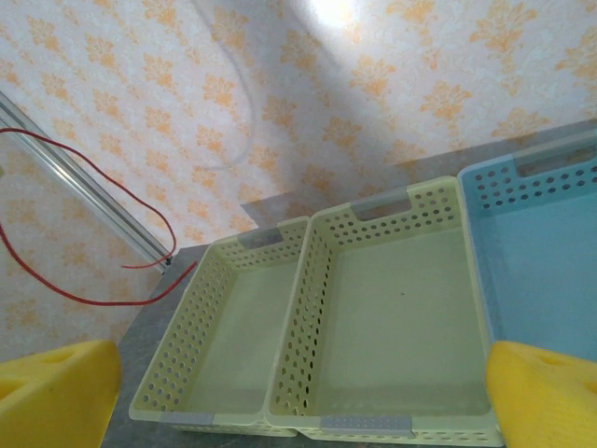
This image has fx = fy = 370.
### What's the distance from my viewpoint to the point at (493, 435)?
The camera is 28.5 centimetres from the point at (493, 435).

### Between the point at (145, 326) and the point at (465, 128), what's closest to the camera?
Pretty sure it's the point at (465, 128).

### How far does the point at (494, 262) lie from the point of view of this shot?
It's about 43.2 centimetres away.

